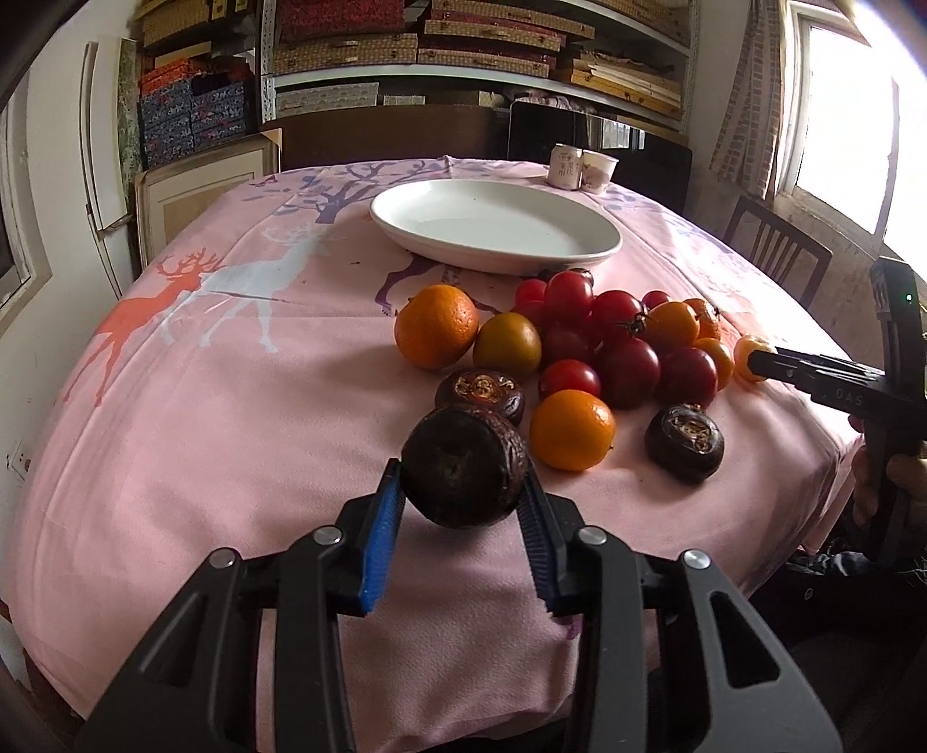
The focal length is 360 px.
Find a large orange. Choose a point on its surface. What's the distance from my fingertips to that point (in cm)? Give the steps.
Where the fingertips would meet: pixel (457, 474), depth: about 13.1 cm
Large orange: pixel (435, 328), depth: about 17.5 cm
Ahead = object depth - fingertip depth = 17.5 - 13.1 = 4.4 cm
Right of the fingertips: about -1.1 cm
Down from the fingertips: about -6.1 cm
Distance = sqrt(ahead^2 + right^2 + down^2) = sqrt(4.4^2 + (-1.1)^2 + (-6.1)^2) = 7.6 cm
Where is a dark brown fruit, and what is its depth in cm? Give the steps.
Position in the image: (464, 459)
Edge pixels: (401, 454), (523, 479)
Size in pixels = sqrt((523 - 401)^2 + (479 - 454)^2) = 125 px
Real size: about 3.8 cm
Distance = focal length * real size / size in pixels = 360 * 3.8 / 125 = 10.9 cm
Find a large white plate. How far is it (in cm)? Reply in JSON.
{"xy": [484, 226], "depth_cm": 37.1}
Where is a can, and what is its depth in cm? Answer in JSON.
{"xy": [565, 174], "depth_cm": 58.9}
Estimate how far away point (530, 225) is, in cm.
39.0
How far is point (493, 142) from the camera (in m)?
1.176
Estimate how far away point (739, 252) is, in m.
0.786
